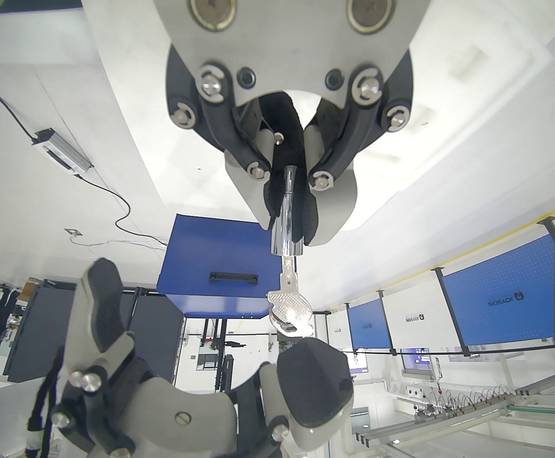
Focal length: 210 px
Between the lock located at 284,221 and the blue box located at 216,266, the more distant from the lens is the blue box.
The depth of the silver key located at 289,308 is 0.12 meters.
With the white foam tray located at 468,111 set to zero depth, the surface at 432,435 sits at 3.64 meters.
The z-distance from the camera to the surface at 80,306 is 0.08 meters.
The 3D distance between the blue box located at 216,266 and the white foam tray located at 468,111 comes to 0.66 meters.
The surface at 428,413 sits 4.66 meters from the camera.
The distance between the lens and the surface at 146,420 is 0.09 meters.
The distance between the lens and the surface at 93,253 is 2.35 meters.
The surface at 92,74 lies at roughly 0.77 meters from the camera.
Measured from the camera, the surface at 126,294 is 3.55 meters away.
